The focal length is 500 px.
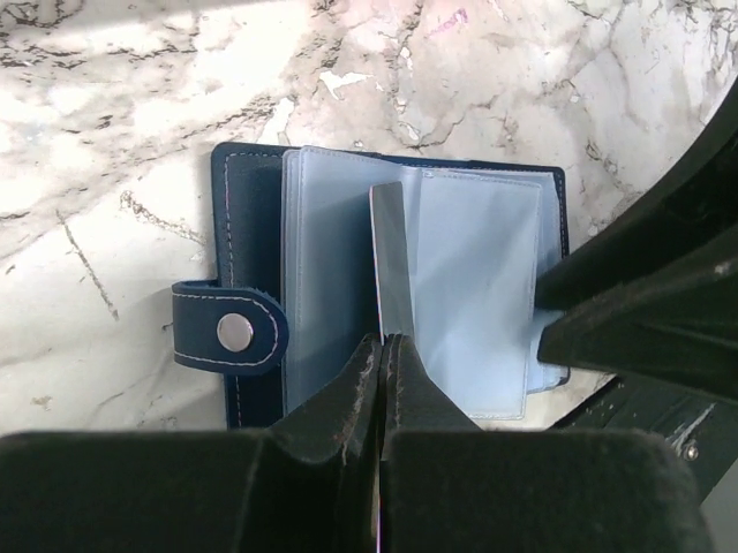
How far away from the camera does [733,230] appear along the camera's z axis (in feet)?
0.455

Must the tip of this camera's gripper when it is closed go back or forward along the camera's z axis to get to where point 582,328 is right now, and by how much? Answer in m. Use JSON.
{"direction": "forward", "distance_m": 0.019}

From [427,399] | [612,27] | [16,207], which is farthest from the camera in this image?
[612,27]

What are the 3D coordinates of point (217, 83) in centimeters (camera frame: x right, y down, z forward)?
(-4.6, -5.9, 15.6)

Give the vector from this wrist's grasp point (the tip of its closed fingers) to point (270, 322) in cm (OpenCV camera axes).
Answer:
(-3.2, -0.8, -1.2)

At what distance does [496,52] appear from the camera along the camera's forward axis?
213 millimetres

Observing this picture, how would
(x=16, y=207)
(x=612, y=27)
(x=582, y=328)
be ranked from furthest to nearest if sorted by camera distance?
1. (x=612, y=27)
2. (x=582, y=328)
3. (x=16, y=207)

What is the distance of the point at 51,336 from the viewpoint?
138 millimetres

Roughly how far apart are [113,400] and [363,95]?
12.7 cm

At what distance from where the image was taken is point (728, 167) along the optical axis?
164 mm

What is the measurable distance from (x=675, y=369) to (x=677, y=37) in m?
0.228

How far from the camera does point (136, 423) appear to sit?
0.149 metres

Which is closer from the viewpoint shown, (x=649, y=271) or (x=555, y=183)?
(x=649, y=271)

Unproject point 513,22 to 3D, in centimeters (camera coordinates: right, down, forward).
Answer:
(6.5, -11.3, 21.7)

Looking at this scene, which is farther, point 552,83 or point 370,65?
point 552,83

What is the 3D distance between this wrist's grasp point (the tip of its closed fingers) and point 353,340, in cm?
2.9

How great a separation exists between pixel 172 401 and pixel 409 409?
0.094 meters

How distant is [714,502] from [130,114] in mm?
415

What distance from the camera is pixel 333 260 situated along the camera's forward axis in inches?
6.73

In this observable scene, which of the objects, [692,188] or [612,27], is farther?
[612,27]

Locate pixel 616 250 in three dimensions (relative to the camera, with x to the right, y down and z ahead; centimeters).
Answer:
(9.7, -1.0, 18.7)

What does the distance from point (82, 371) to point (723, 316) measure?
0.194 metres

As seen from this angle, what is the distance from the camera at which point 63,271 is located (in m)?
0.139

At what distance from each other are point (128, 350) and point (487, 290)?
129mm

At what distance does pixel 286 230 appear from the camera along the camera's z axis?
0.163m

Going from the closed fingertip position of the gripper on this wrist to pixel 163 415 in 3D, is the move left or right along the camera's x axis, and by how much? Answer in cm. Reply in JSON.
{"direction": "left", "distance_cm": 6.7}

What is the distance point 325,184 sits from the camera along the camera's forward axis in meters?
0.168
